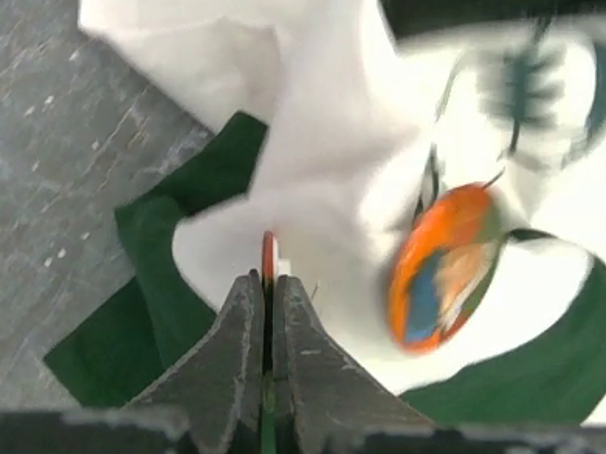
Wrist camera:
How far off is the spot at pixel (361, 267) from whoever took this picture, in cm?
Around 15.1 cm.
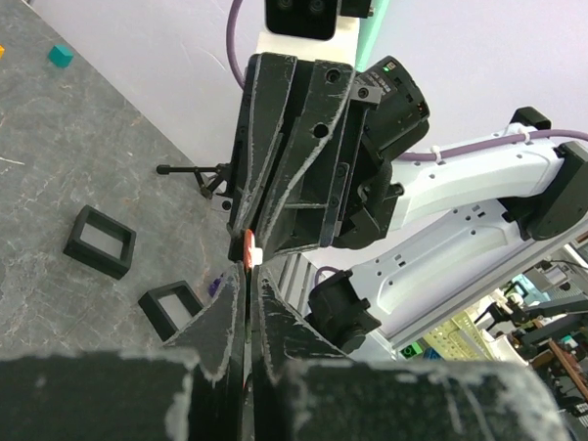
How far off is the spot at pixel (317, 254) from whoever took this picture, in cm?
Around 89.7 cm.
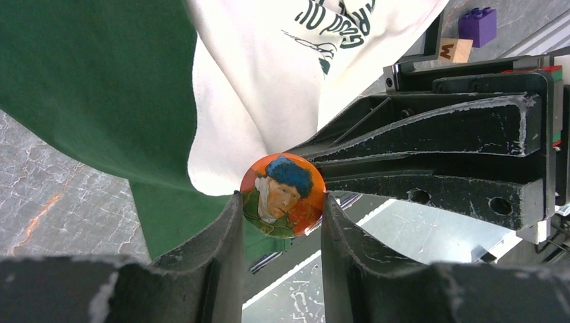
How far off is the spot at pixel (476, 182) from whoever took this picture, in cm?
Around 12.0 cm.
